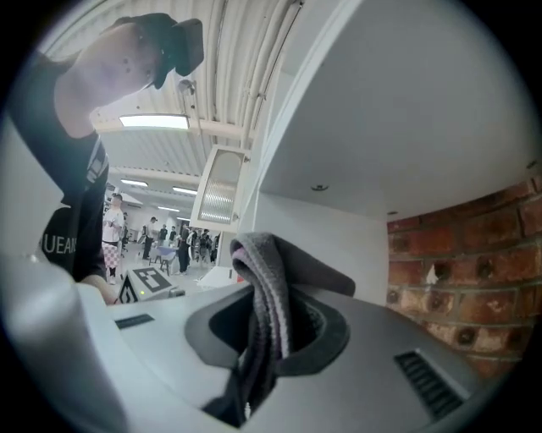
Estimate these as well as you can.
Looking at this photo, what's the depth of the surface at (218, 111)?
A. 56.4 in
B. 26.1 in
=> A
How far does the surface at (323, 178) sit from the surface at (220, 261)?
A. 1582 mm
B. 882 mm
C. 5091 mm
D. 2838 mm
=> D
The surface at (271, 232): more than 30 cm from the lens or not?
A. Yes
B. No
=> B
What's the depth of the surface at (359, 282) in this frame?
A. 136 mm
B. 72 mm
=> A
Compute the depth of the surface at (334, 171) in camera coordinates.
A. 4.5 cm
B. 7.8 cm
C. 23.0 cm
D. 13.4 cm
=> B
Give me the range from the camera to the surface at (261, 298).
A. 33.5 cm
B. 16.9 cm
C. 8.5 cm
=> C
